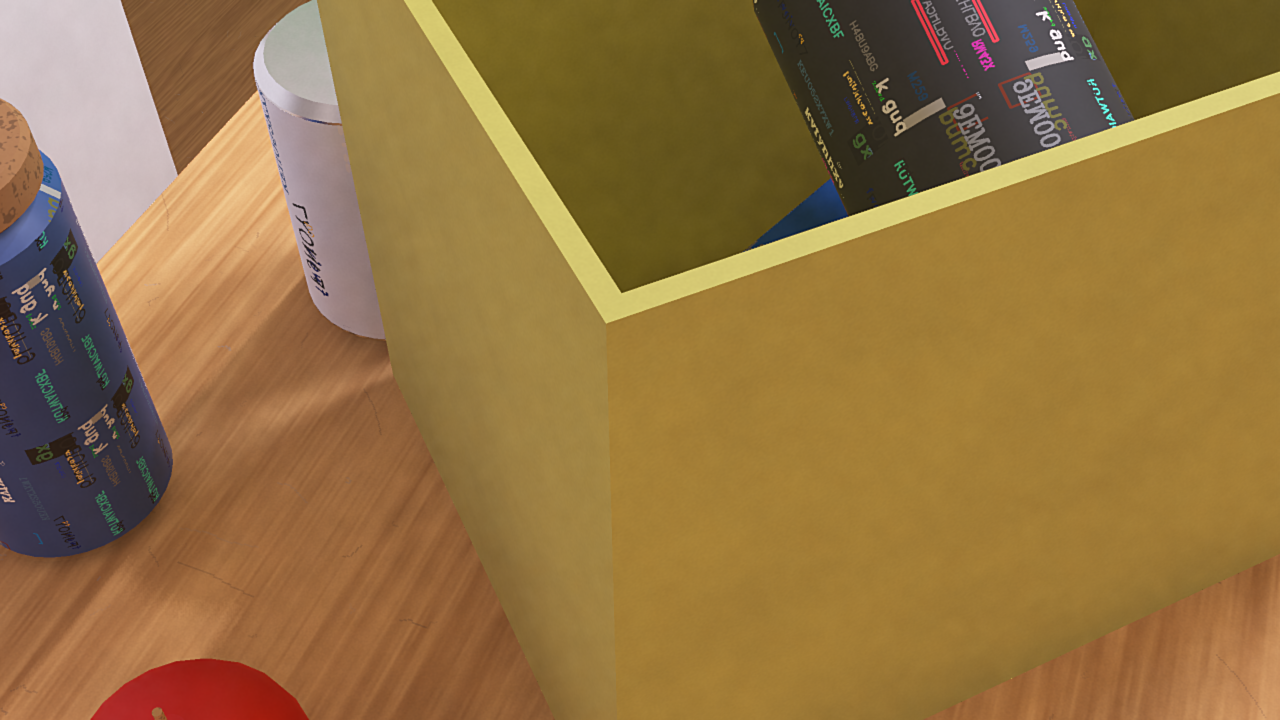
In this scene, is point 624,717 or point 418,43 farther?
point 624,717

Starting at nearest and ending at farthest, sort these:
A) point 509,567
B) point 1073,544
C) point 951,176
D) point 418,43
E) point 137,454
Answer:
point 418,43, point 951,176, point 1073,544, point 509,567, point 137,454

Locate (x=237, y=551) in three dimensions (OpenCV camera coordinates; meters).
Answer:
(-0.133, 0.063, 0.457)

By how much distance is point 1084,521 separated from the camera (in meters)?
0.37

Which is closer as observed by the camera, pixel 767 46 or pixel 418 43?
pixel 418 43

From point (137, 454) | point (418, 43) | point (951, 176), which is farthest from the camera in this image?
point (137, 454)

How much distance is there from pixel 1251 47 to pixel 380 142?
0.30 meters

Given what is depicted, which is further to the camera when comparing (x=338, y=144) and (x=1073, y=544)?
(x=338, y=144)

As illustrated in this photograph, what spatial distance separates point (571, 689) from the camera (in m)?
0.37

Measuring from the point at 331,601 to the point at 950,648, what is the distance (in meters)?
0.20

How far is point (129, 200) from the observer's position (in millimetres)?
1109

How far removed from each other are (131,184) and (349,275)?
695 millimetres

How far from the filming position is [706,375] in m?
0.25

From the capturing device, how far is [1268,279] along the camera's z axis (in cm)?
31.6

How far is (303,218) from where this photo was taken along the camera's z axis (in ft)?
1.58

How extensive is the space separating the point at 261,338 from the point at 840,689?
0.867ft

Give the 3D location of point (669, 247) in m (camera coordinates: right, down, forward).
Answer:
(0.011, -0.042, 0.519)

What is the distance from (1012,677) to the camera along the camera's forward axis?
425mm

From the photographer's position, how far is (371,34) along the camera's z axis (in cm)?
33.0

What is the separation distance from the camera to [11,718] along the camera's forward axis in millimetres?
417

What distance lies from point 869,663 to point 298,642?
0.18 metres

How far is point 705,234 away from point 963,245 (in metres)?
0.27

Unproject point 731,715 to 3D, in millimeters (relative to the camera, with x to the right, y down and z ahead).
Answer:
(23, 91, 353)
